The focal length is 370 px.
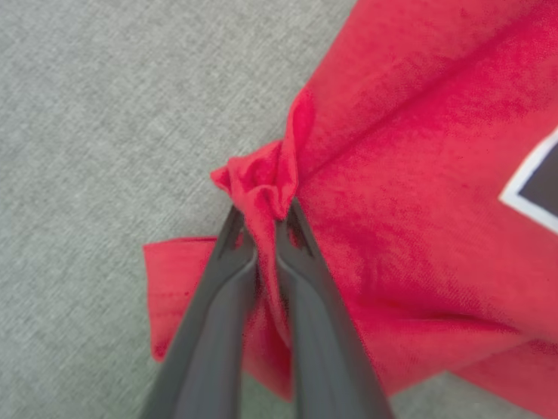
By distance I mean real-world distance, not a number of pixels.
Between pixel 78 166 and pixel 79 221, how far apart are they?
0.018 meters

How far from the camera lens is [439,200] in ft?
0.294

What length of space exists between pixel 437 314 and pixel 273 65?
8.3cm

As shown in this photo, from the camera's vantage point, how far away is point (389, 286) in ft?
0.307

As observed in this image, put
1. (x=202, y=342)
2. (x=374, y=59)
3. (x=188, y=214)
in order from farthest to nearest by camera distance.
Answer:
(x=188, y=214) > (x=374, y=59) > (x=202, y=342)

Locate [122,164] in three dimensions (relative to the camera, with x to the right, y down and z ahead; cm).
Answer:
(-5.0, -1.4, 11.3)

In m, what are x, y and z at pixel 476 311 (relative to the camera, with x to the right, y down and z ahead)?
(0.043, 0.022, 0.086)

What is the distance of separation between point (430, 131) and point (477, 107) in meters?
0.013

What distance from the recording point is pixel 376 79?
0.294ft

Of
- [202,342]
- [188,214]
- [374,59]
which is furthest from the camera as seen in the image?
[188,214]

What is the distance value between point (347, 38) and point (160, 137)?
6.3cm

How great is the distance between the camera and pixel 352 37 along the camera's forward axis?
90mm

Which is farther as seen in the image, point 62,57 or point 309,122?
point 62,57

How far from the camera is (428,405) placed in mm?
107

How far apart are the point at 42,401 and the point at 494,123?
149 millimetres

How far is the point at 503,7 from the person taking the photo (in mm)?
84

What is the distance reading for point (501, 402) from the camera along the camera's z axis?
0.107 meters

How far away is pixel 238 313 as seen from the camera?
0.230ft

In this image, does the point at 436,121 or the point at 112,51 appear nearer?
the point at 436,121

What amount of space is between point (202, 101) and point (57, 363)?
0.092 m

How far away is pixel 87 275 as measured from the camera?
111 mm

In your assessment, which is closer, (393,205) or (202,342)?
(202,342)

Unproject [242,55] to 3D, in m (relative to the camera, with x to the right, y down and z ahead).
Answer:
(-0.012, -0.049, 0.113)
